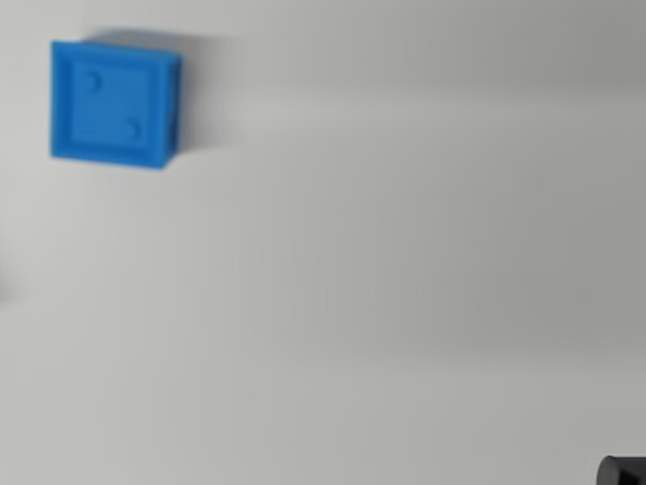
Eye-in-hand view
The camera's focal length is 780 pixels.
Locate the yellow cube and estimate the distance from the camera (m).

No yellow cube in view, so I can't say.

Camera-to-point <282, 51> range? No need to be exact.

Around 0.42 m

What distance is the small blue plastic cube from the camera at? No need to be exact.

Around 0.37 m

